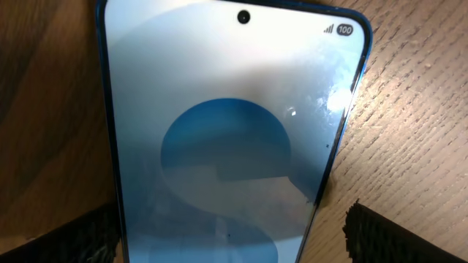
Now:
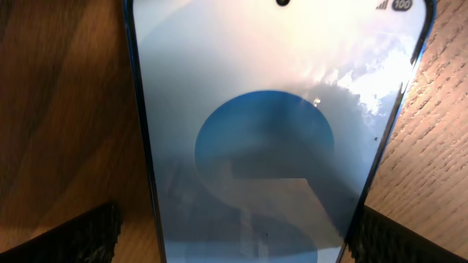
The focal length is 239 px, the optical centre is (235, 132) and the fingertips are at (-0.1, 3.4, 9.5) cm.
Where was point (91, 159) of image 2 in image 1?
[55, 160]
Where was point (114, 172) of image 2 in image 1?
[78, 174]
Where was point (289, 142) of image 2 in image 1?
[251, 147]
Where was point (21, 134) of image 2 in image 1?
out of view
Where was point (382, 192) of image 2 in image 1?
[336, 196]
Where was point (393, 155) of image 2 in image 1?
[345, 161]
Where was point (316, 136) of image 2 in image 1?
[276, 143]
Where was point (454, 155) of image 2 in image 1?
[396, 162]
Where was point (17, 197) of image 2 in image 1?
out of view
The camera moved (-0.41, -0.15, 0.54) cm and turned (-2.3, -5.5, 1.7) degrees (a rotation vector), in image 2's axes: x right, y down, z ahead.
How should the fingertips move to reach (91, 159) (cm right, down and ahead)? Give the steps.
Same point in image 1: (55, 160)
Lens distortion: small
Corrected for the turn = (55, 160) rotated by (2.3, 5.5, -1.7) degrees = (90, 153)
Disparity in y = 153 - 159 = -6 px, too small to triangulate
Estimated depth ≈ 8.5 cm
Right of the camera = (x - centre x) · depth / focal length = (91 - 235) · 8.5 / 239 = -5.1 cm
Down from the camera = (y - centre y) · depth / focal length = (159 - 132) · 8.5 / 239 = 1.0 cm
Offset = (right, down, depth) - fingertips = (-5.1, 1.0, 8.5) - (-0.1, 3.4, 9.5) = (-5.0, -2.4, -1.0) cm
Between the fingers? no
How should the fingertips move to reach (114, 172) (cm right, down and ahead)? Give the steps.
Same point in image 1: (78, 174)
Lens distortion: small
Corrected for the turn = (78, 174) rotated by (2.3, 5.5, -1.7) degrees = (111, 166)
Disparity in y = 166 - 172 = -6 px, too small to triangulate
Estimated depth ≈ 8.8 cm
Right of the camera = (x - centre x) · depth / focal length = (114 - 235) · 8.8 / 239 = -4.5 cm
Down from the camera = (y - centre y) · depth / focal length = (172 - 132) · 8.8 / 239 = 1.5 cm
Offset = (right, down, depth) - fingertips = (-4.5, 1.5, 8.8) - (-0.1, 3.4, 9.5) = (-4.4, -1.9, -0.7) cm
Between the fingers? no
